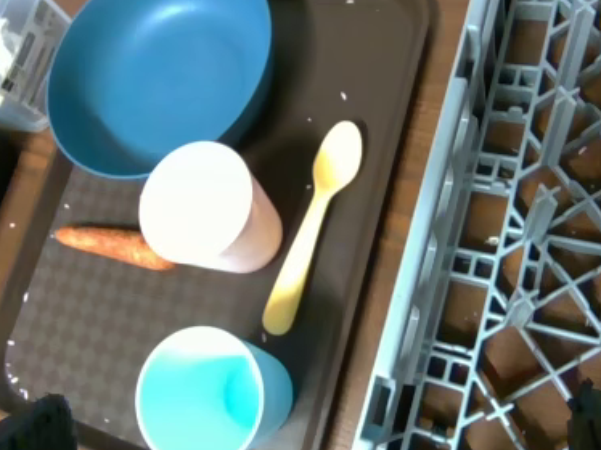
Input: If the image were cropped to keep only x >= width / 2, would the part of the dark blue bowl at column 161, row 66 be cut out?
Output: yes
Input: Would panning the wrist camera slightly right bring the dark blue bowl at column 161, row 66 nearer the image centre?
Output: no
